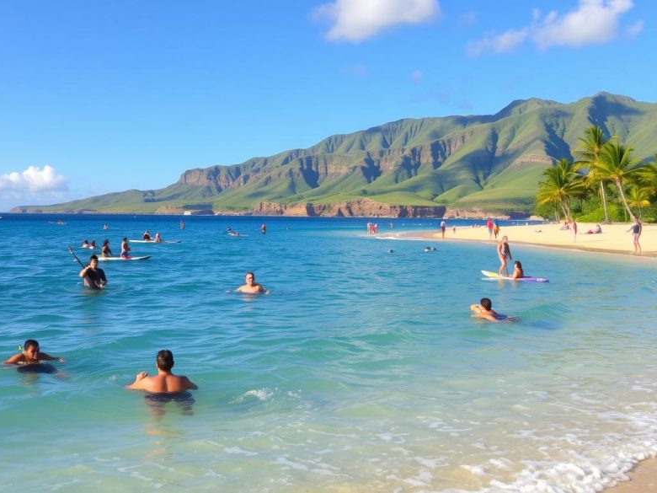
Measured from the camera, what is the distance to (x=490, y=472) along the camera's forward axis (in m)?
6.40

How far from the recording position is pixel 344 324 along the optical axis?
16.1 meters

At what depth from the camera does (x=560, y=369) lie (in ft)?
35.8

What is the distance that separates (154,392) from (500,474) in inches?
218

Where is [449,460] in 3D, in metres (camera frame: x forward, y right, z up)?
(6.76, 1.41, -2.49)

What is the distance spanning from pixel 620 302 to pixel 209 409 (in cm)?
1568

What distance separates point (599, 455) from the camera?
268 inches

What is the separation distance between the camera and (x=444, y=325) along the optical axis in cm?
1566

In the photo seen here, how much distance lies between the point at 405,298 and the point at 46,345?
12123 mm

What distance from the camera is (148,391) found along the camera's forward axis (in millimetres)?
9424

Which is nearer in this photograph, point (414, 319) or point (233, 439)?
point (233, 439)

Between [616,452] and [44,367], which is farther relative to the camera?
[44,367]

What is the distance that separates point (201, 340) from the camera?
14042mm

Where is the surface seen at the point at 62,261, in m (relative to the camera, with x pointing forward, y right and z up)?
(40.19, -18.24, -1.05)

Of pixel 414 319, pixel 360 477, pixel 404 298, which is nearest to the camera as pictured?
pixel 360 477

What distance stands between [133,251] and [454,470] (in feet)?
159

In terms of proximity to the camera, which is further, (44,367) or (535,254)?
(535,254)

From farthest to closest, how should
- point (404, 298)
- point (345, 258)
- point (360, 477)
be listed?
point (345, 258) > point (404, 298) > point (360, 477)

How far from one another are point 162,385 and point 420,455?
4463 millimetres

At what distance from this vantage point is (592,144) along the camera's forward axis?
78.4 m

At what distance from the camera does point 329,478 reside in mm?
6379

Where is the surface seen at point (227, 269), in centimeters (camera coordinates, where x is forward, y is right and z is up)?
(3455, -600, -135)

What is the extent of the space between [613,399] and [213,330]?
966 cm
